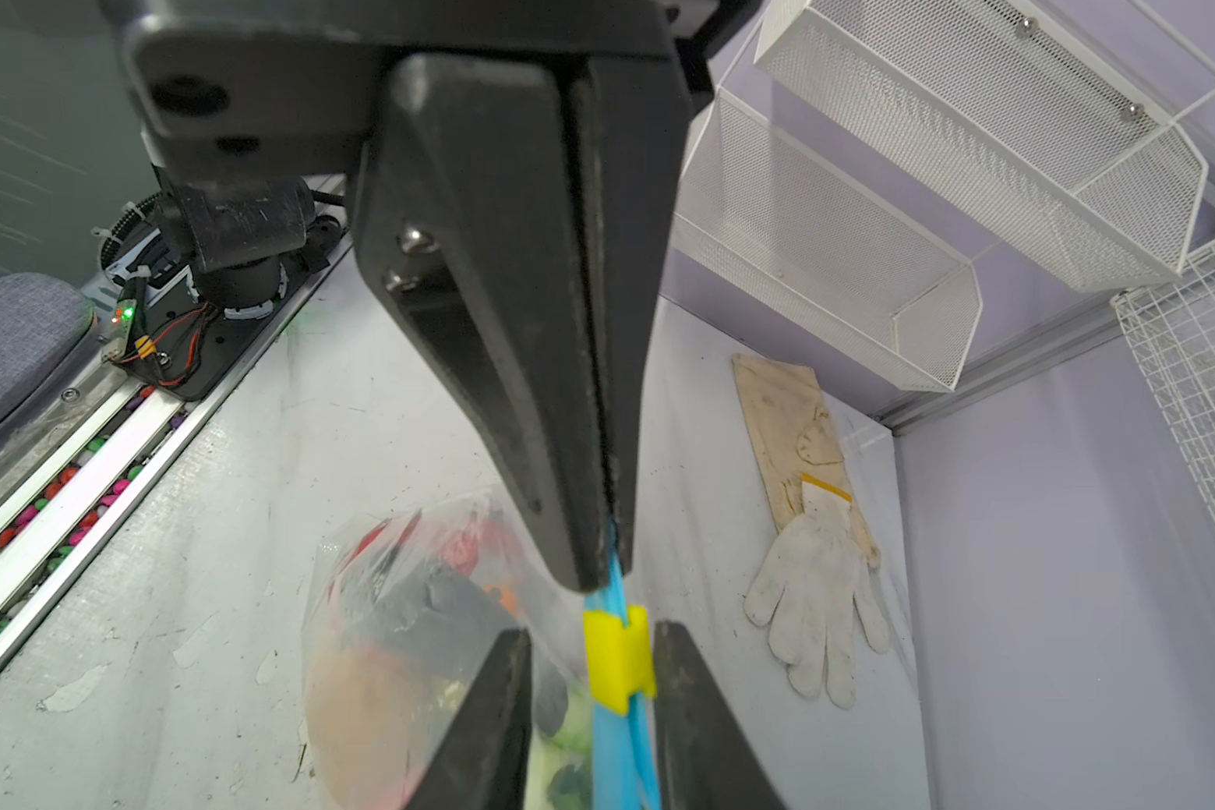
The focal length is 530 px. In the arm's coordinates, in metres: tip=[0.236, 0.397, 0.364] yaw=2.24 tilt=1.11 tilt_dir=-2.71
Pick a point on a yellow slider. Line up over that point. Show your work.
Yellow slider: at (617, 656)
Going straight down, the gripper lands at: (580, 650)
Error right in the picture ≈ 0.003 m
Error up in the picture ≈ -0.001 m
Picture right, in the arm's axes = (cos(yaw), sin(yaw)) = (cos(2.24), sin(2.24)) = (-0.620, 0.784)
Picture up, in the arm's axes = (-sin(yaw), cos(yaw)) = (-0.784, -0.620)
Move = error right × picture right + error up × picture up = 0.003 × (-0.620, 0.784) + (-0.001) × (-0.784, -0.620) = (-0.001, 0.003) m
New position = tip + move = (0.236, 0.397) + (-0.001, 0.003) = (0.235, 0.400) m
Length of the move = √((-0.001)² + 0.003²) = 0.003 m
Already lined up (within 0.02 m)? 0.003 < 0.02, so yes
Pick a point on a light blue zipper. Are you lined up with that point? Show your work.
Light blue zipper: at (612, 765)
Going straight down, the gripper lands at: (580, 650)
Error right in the picture ≈ 0.003 m
Error up in the picture ≈ -0.015 m
Picture right, in the arm's axes = (cos(yaw), sin(yaw)) = (cos(2.24), sin(2.24)) = (-0.620, 0.784)
Picture up, in the arm's axes = (-sin(yaw), cos(yaw)) = (-0.784, -0.620)
Move = error right × picture right + error up × picture up = 0.003 × (-0.620, 0.784) + (-0.015) × (-0.784, -0.620) = (0.010, 0.012) m
New position = tip + move = (0.236, 0.397) + (0.010, 0.012) = (0.246, 0.409) m
Length of the move = √(0.010² + 0.012²) = 0.016 m
Lined up (within 0.02 m)? 0.016 < 0.02, so yes
